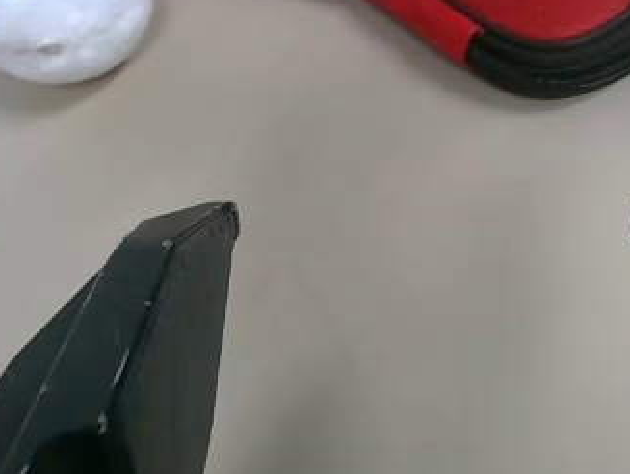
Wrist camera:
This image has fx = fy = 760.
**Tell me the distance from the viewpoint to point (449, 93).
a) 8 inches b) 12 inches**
a)

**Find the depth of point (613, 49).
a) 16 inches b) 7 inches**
b)

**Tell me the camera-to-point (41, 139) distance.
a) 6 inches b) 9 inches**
b)

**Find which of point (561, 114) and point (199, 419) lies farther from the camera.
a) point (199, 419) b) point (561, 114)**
b)

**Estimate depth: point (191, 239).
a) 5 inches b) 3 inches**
b)

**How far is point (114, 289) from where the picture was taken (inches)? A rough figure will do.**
3 inches

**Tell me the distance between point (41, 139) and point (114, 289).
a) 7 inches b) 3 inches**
a)

